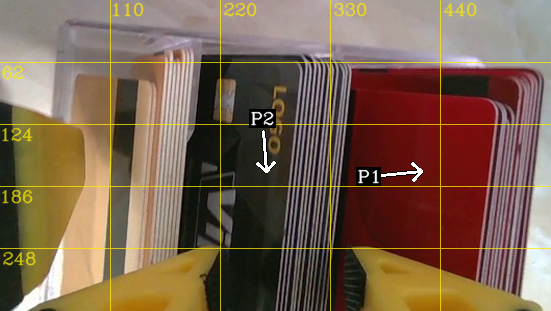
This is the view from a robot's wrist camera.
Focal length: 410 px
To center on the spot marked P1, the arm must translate right.
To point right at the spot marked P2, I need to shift 0.5 cm left and 2.2 cm up.
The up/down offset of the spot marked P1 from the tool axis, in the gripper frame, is 2.3 cm up.
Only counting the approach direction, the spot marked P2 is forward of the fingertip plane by 0.6 cm.
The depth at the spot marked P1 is 8.7 cm.
